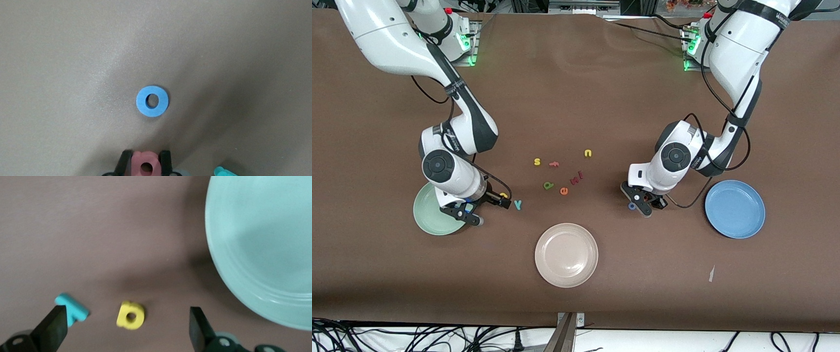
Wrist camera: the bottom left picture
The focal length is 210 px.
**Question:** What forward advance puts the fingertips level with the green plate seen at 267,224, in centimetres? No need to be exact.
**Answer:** 2 centimetres or so.

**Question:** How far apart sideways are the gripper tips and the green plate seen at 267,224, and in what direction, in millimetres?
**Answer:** 117 millimetres to the right, approximately.

